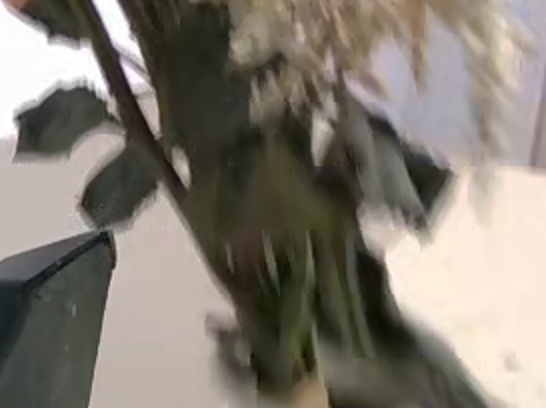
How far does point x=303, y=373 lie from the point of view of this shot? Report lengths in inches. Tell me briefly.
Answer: In camera coordinates, point x=303, y=373 has a depth of 5.2in.
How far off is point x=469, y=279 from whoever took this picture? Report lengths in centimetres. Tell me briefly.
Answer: Point x=469, y=279 has a depth from the camera of 48.3cm.
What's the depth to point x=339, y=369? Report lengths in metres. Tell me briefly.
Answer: The distance from the camera to point x=339, y=369 is 0.132m.
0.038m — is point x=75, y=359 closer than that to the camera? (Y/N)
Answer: N
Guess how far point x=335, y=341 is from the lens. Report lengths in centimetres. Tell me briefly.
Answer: The depth of point x=335, y=341 is 13.2cm.
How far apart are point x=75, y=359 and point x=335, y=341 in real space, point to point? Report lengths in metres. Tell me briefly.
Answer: Going straight from point x=75, y=359 to point x=335, y=341 covers 0.053m.
